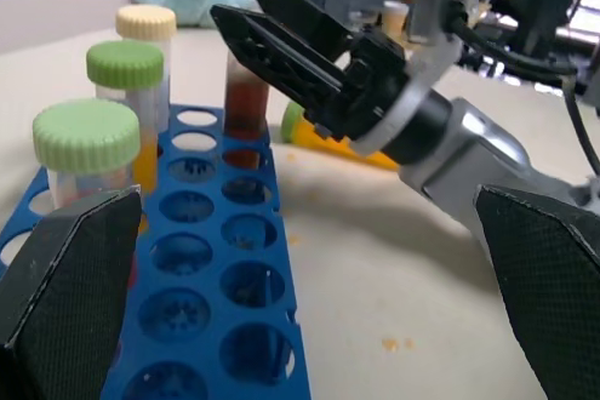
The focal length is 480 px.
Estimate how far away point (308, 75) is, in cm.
25.8
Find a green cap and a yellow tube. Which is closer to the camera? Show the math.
Green cap: at (84, 137), depth ≈ 15.2 cm
Yellow tube: at (298, 133), depth ≈ 39.6 cm
Comparison: 15.2 < 39.6
Answer: green cap
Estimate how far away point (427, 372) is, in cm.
22.6
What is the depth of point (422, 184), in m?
0.291
